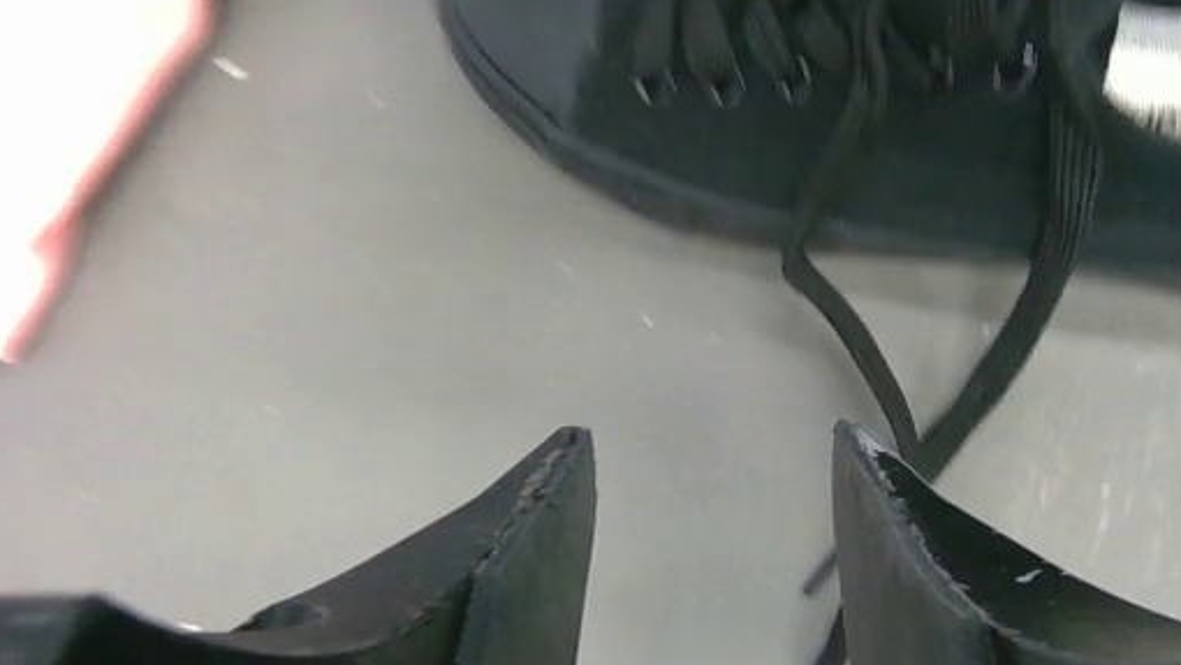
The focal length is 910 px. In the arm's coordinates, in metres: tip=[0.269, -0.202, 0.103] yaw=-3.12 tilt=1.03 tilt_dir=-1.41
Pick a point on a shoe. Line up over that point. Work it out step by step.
Shoe: pixel (797, 66)
Spot straight below the gripper: (791, 453)
Offset right in the picture: about 0.011 m
Offset up in the picture: about 0.084 m
Picture right, in the arm's axes = (cos(yaw), sin(yaw)) = (cos(-3.12), sin(-3.12)) = (-1.000, -0.022)
Picture up, in the arm's axes = (-sin(yaw), cos(yaw)) = (0.022, -1.000)
Move = offset right * picture right + offset up * picture up = 0.011 * (-1.000, -0.022) + 0.084 * (0.022, -1.000) = (-0.009, -0.084) m
Target = tip + move = (0.269, -0.202) + (-0.009, -0.084) = (0.260, -0.286) m
Length of the move = sqrt((-0.009)^2 + (-0.084)^2) = 0.084 m
Already lined up (within 0.02 m)? 0.084 >= 0.02, so no
